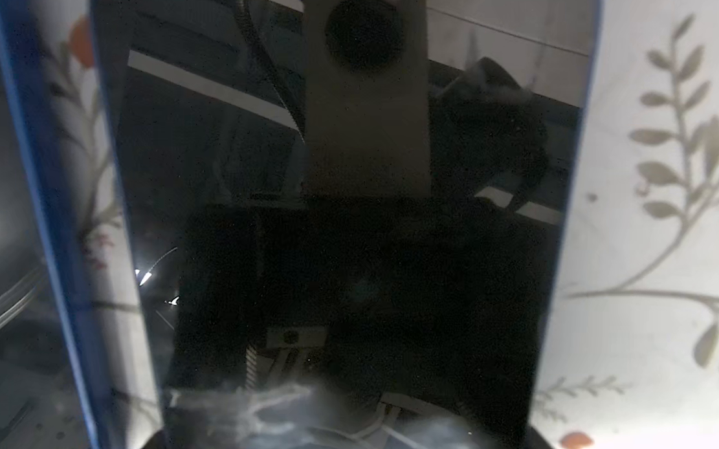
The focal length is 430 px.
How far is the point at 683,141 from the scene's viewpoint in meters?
0.076

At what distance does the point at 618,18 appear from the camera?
2.68 inches

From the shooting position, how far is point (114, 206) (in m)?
0.074

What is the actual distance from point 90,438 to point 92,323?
24mm

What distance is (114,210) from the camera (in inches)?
2.94

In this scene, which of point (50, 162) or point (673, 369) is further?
point (673, 369)

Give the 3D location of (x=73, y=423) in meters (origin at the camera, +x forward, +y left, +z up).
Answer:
(0.091, 0.061, -0.039)

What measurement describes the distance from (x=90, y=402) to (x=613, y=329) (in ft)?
0.339

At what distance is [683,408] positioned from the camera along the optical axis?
97 millimetres

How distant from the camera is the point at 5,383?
87 millimetres

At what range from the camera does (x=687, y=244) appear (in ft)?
0.272

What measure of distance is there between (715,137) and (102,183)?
0.343ft

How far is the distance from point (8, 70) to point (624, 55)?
9.5 cm

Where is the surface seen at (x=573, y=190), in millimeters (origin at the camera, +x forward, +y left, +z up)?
(78, -37, 6)

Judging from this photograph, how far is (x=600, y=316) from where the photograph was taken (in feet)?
0.287
